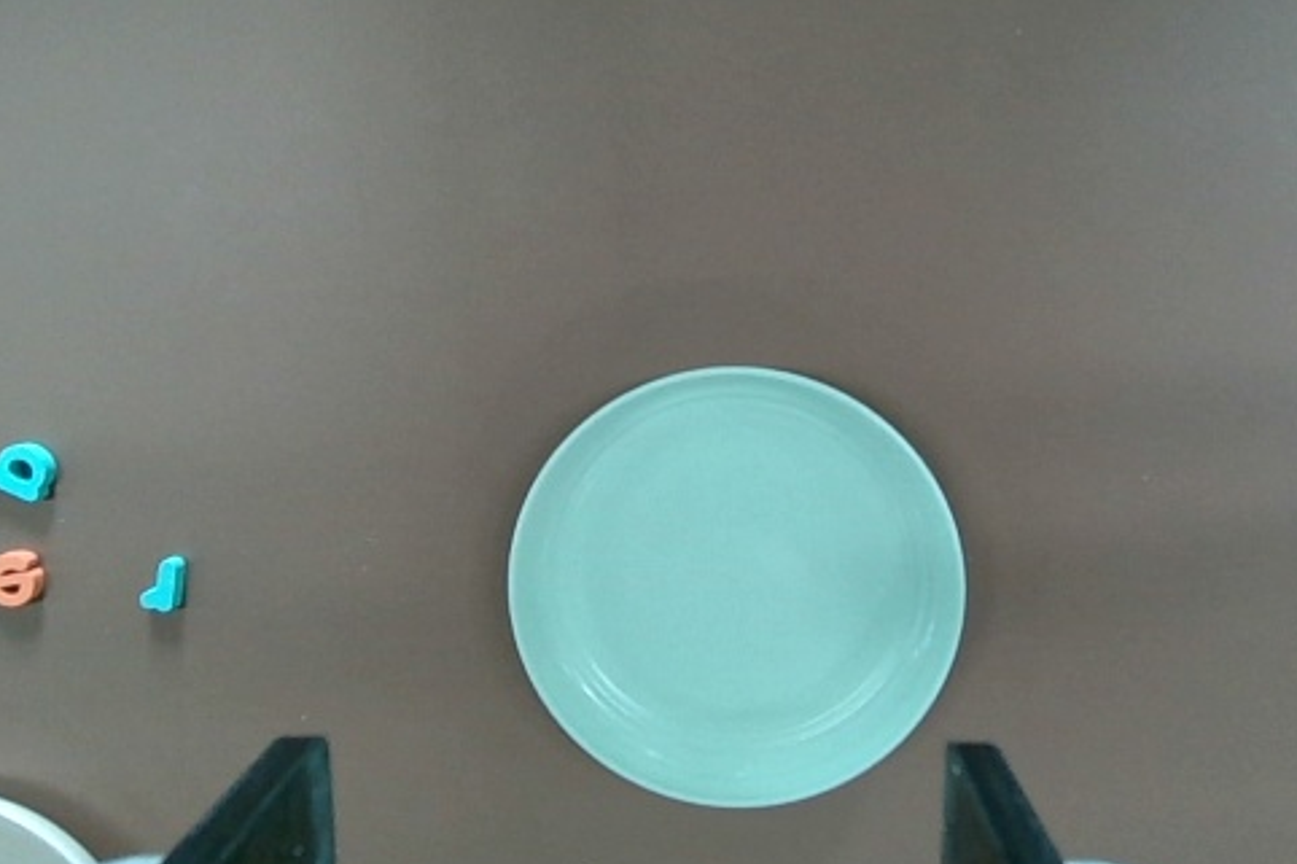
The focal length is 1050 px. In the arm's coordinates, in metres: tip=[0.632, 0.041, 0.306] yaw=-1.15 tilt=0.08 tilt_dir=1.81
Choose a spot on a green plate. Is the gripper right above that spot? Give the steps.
Green plate: pixel (738, 590)
Where the gripper would land: (738, 451)
Gap right in the image ≈ 0.000 m
Gap up in the image ≈ -0.064 m
Image right, in the arm's axes = (cos(yaw), sin(yaw)) = (cos(-1.15), sin(-1.15)) = (0.408, -0.913)
Image up, in the arm's axes = (-sin(yaw), cos(yaw)) = (0.913, 0.408)
Move = gap right · image right + gap up · image up = 0.000 · (0.408, -0.913) + (-0.064) · (0.913, 0.408) = (-0.058, -0.026) m
New position = tip + move = (0.632, 0.041) + (-0.058, -0.026) = (0.574, 0.015) m
Length of the move = √((-0.058)² + (-0.026)²) = 0.064 m
Lined up (within 0.02 m)? 0.064 ≥ 0.02, so no
